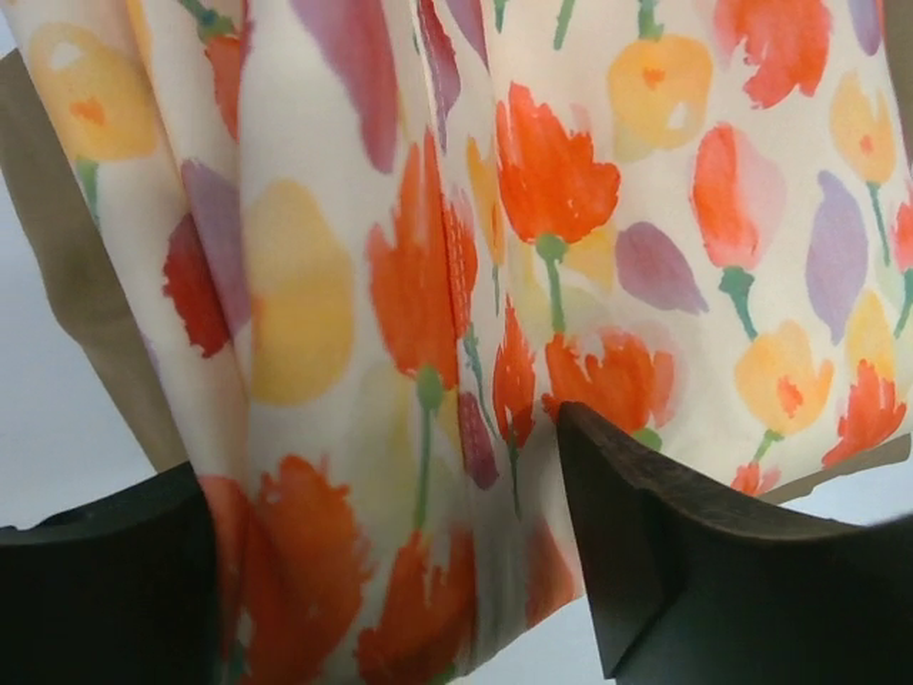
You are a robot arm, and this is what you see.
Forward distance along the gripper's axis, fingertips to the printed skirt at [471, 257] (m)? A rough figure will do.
approx. 0.01 m
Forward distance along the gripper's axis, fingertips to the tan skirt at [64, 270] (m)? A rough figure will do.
approx. 0.05 m
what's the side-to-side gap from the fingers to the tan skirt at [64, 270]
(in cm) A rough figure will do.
13 cm left
